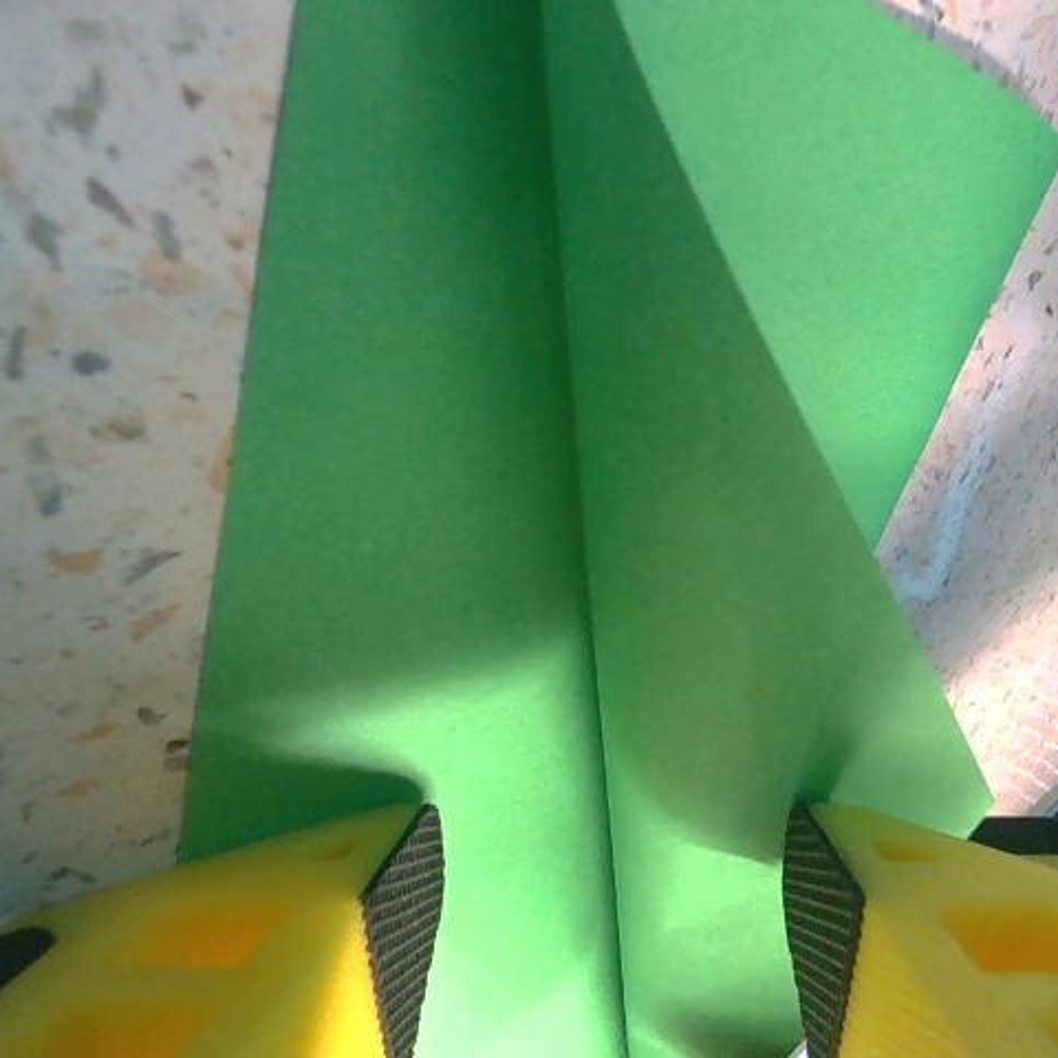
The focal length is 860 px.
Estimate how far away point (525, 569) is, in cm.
8.5
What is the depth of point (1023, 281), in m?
0.132
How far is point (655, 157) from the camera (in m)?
0.061
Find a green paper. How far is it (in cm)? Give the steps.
Position in the image: (404, 638)
Edges: (233, 483), (868, 554)
Apparent size = sqrt((868 - 233)**2 + (554 - 483)**2) = 639 px
True size ~ 5.6 cm
Depth = focal length * true size / apparent size = 860 * 5.6 / 639 = 7.5 cm
